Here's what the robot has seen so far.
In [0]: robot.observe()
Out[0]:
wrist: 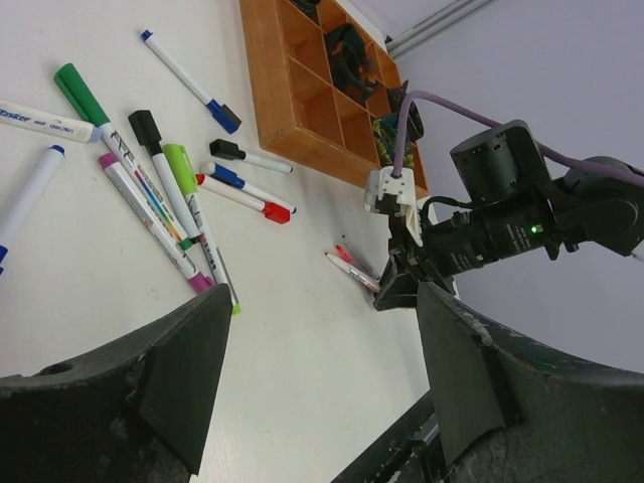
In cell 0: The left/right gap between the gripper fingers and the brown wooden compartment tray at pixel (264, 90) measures 6.1 centimetres left.
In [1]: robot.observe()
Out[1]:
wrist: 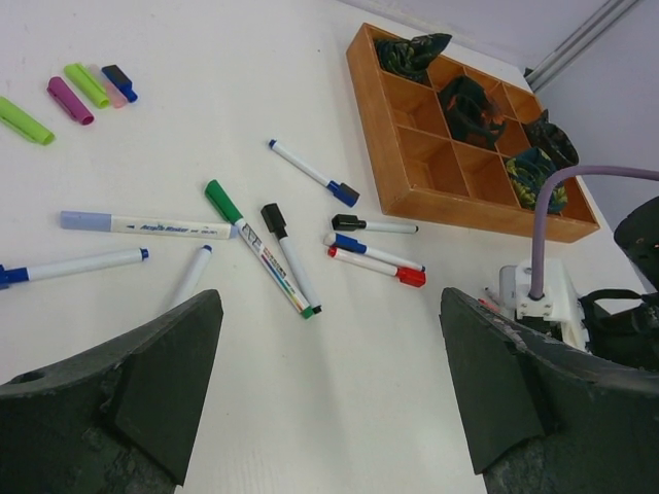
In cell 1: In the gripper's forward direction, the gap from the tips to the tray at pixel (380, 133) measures 30.3 centimetres.
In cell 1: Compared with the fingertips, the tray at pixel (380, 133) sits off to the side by 5.5 centimetres right.
